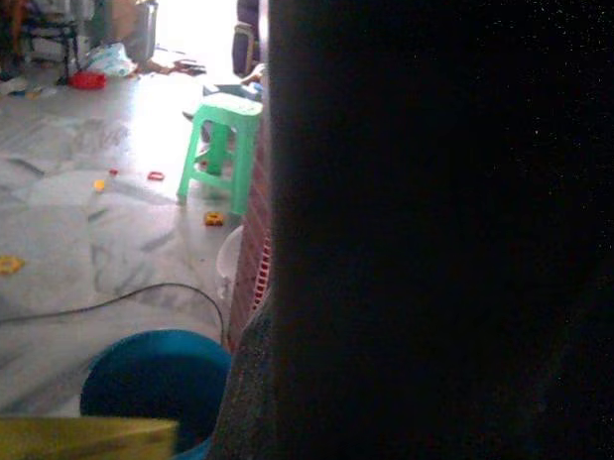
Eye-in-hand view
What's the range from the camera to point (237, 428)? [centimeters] 6.3 centimeters
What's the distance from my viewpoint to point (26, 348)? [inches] 37.3 inches
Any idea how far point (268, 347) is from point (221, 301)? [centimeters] 118.0 centimeters
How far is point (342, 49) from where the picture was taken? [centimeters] 4.7 centimeters
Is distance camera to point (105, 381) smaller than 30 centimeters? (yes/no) no
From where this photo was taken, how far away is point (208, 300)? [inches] 47.0 inches
